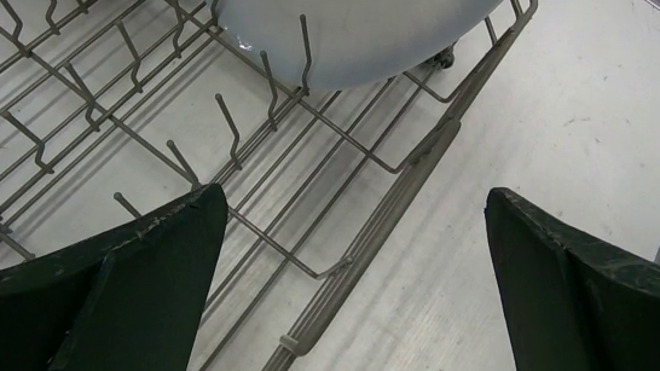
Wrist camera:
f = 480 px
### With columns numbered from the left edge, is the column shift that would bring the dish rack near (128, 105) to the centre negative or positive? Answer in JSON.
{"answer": "positive"}

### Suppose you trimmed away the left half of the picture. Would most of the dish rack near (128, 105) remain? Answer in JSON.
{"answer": "no"}

